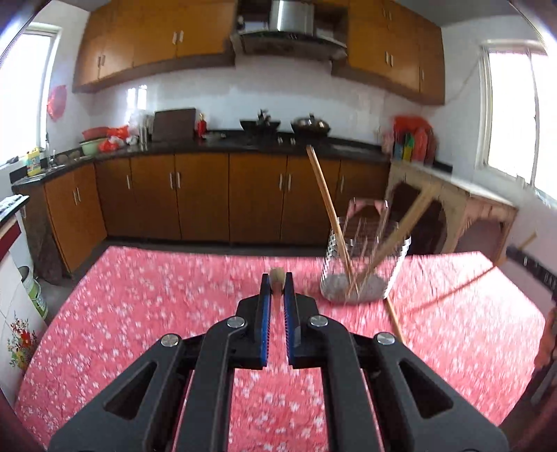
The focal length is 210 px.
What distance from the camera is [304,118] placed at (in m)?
1.471

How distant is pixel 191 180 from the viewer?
53.01 inches

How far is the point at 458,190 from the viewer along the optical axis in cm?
74.6

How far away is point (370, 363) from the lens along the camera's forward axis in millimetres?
56

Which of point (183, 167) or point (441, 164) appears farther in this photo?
point (441, 164)

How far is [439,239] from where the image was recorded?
49.12 inches

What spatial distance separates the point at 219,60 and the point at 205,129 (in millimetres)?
621

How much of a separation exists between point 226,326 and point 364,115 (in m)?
2.195

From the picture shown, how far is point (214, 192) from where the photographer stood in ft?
4.602

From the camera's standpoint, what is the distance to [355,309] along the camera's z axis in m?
0.339

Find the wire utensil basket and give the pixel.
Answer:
(363,268)

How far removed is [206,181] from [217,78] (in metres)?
1.016

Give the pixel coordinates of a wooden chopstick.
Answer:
(277, 275)

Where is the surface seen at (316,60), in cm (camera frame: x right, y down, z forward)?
(34.9, -150.4, 150.5)

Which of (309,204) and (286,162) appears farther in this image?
(309,204)

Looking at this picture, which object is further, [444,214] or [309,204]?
[309,204]

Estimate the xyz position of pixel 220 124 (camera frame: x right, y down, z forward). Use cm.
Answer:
(-50.7, -90.0, 170.4)

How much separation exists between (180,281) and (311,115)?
1545 millimetres

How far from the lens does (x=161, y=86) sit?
1.466m
